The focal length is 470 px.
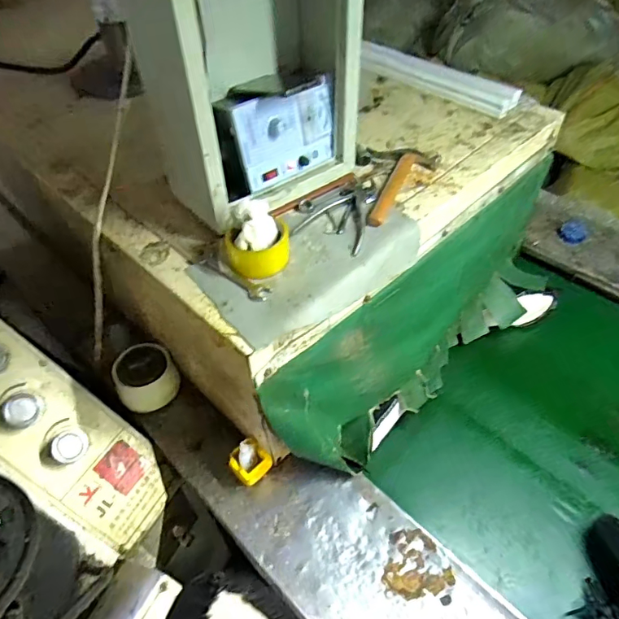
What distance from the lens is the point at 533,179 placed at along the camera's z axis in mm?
1076

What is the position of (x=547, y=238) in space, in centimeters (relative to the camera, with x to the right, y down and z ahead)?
(60.6, -18.1, 121.1)

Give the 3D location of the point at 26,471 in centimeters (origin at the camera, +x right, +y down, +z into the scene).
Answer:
(-47.7, 27.3, 79.9)

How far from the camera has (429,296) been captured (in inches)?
35.11

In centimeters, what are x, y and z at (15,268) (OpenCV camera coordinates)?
(-81.8, -11.3, 131.6)

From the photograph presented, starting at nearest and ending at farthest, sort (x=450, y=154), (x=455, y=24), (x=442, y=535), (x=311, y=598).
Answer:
(x=311, y=598)
(x=442, y=535)
(x=450, y=154)
(x=455, y=24)

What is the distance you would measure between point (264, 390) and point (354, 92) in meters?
0.497

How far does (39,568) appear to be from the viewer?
753mm

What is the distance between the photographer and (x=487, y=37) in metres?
1.980

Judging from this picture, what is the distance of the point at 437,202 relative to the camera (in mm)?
825

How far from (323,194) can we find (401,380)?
37.7cm

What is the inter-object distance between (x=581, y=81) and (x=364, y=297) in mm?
2017

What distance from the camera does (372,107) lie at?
3.527 ft

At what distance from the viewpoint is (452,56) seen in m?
2.044

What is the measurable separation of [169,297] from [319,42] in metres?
0.476

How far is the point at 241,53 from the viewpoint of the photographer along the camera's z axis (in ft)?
2.600

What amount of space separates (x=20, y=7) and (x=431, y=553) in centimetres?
182.0

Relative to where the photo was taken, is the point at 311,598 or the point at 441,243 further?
the point at 441,243

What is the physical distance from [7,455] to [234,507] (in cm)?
38.9

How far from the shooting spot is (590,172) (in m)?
1.964

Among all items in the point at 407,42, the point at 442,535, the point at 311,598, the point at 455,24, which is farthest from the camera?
the point at 407,42

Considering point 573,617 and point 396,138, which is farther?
point 396,138
